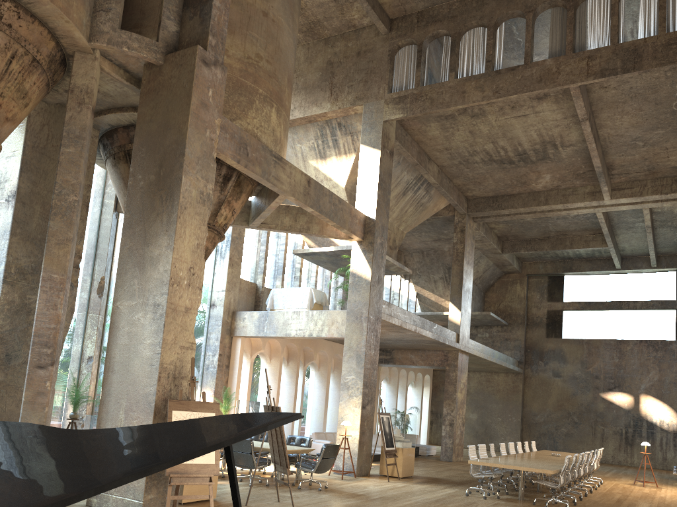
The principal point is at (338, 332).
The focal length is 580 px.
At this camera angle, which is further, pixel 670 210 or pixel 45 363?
pixel 670 210

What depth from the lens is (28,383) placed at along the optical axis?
771cm

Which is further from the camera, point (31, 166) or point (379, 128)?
point (379, 128)

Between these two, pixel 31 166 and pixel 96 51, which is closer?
pixel 96 51

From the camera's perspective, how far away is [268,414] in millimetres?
1449

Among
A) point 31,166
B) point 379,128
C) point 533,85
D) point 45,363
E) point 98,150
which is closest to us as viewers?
point 45,363

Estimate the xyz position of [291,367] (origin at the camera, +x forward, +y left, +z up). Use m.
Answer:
(19.03, 1.55, -1.16)

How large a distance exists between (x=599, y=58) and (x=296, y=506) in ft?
35.6

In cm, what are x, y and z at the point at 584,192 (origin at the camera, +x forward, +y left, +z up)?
(1898, -802, 457)

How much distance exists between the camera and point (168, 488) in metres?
7.05

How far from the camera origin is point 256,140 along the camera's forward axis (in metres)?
10.6

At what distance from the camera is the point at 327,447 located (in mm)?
10923

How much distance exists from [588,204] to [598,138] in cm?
389

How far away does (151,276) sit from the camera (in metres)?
7.92

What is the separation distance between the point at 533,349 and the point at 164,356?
23756 millimetres

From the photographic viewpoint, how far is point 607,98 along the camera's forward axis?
45.3 ft

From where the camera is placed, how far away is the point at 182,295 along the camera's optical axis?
7924 mm

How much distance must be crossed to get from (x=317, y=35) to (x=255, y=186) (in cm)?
635

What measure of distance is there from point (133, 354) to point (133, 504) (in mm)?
1965

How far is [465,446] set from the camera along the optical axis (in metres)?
28.9

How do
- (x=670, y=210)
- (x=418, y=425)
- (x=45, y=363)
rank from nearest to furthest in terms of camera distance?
(x=45, y=363)
(x=670, y=210)
(x=418, y=425)

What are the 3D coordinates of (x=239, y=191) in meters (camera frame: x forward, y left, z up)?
(11.59, 1.97, 2.81)

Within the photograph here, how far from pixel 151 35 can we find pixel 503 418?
915 inches
